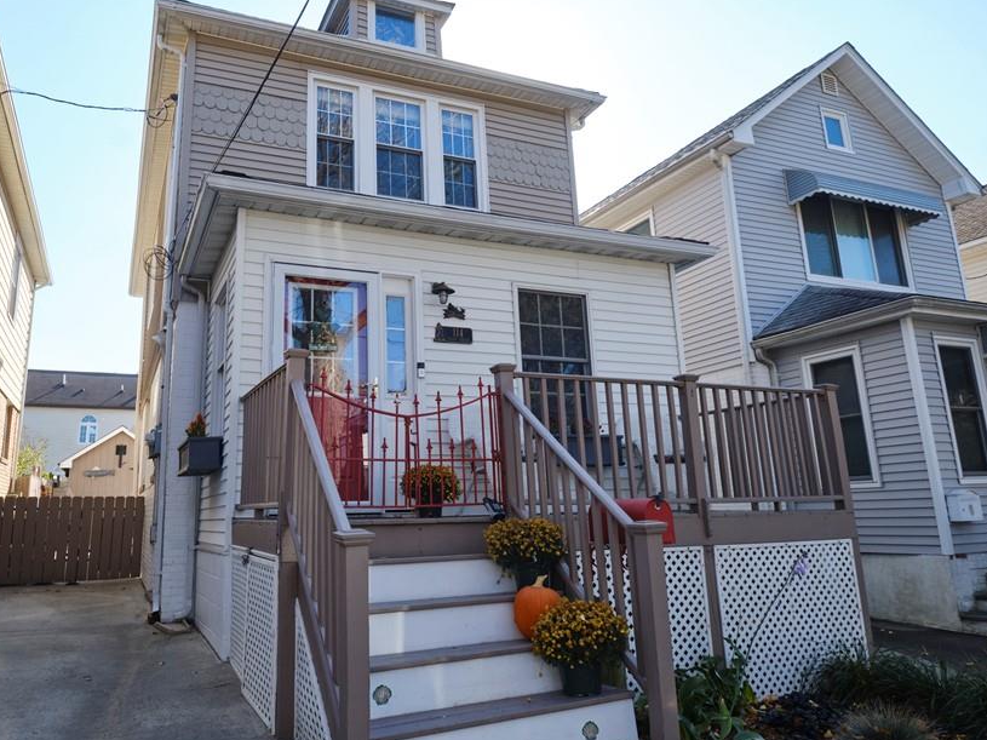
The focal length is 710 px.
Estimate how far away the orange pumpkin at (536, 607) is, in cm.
396.9
